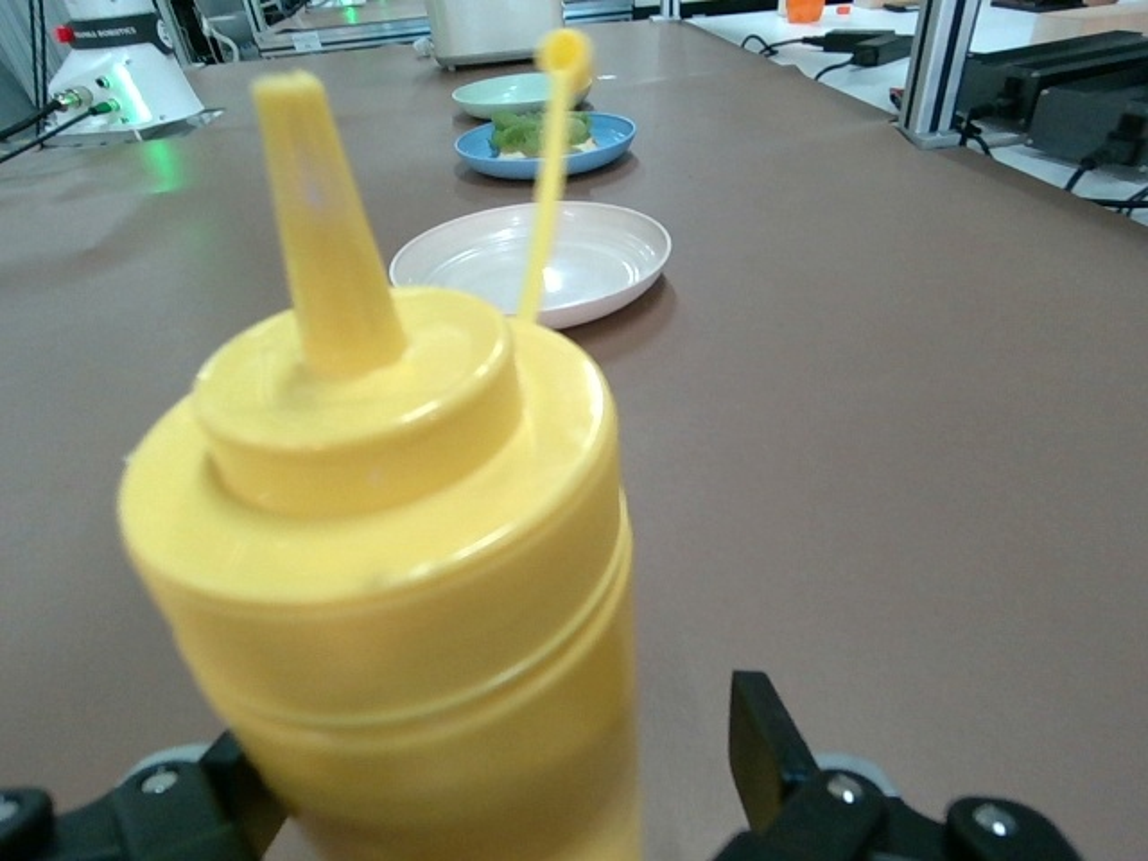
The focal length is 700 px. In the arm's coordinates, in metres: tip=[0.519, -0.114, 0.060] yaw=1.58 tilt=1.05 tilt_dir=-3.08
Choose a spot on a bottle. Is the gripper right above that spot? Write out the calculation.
Bottle: at (377, 524)
Going straight down, the gripper lands at: (562, 817)
Error right in the image ≈ -0.003 m
Error up in the image ≈ -0.039 m, after correcting for the viewing angle (in raw pixels, the point is above the landing spot)
Image right, in the arm's axes = (cos(yaw), sin(yaw)) = (cos(1.58), sin(1.58)) = (-0.009, 1.000)
Image up, in the arm's axes = (-sin(yaw), cos(yaw)) = (-1.000, -0.009)
Move = error right × image right + error up × image up = -0.003 × (-0.009, 1.000) + (-0.039) × (-1.000, -0.009) = (0.039, -0.003) m
Target = tip + move = (0.519, -0.114) + (0.039, -0.003) = (0.558, -0.117) m
Length of the move = √(0.039² + (-0.003)²) = 0.039 m
Lined up (within 0.02 m)? 0.039 ≥ 0.02, so no
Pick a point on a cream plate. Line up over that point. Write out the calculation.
Cream plate: at (612, 250)
Going straight down, the gripper lands at: (562, 817)
Error right in the image ≈ 0.037 m
Error up in the image ≈ 0.406 m
Image right, in the arm's axes = (cos(yaw), sin(yaw)) = (cos(1.58), sin(1.58)) = (-0.009, 1.000)
Image up, in the arm's axes = (-sin(yaw), cos(yaw)) = (-1.000, -0.009)
Move = error right × image right + error up × image up = 0.037 × (-0.009, 1.000) + 0.406 × (-1.000, -0.009) = (-0.406, 0.033) m
Target = tip + move = (0.519, -0.114) + (-0.406, 0.033) = (0.113, -0.081) m
Length of the move = √((-0.406)² + 0.033²) = 0.407 m
Lined up to begin with (within 0.02 m)? 0.407 ≥ 0.02, so no
